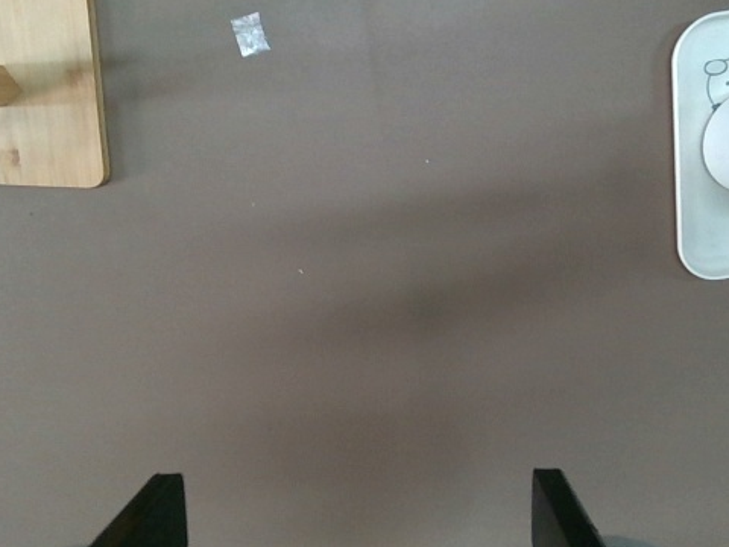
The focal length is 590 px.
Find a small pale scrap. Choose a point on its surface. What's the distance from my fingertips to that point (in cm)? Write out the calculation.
Where the fingertips would meet: pixel (363, 484), depth ≈ 16.4 cm
Small pale scrap: pixel (248, 28), depth ≈ 47.1 cm
Forward = object depth - fingertip depth = 47.1 - 16.4 = 30.7 cm
Right of the fingertips ≈ -11.2 cm
Down from the fingertips ≈ -25.0 cm
Total distance = √(forward² + right² + down²) = √(30.7² + (-11.2)² + (-25.0)²) = 41.1 cm
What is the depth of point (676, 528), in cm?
59.2
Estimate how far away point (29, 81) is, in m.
0.476
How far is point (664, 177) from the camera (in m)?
0.498
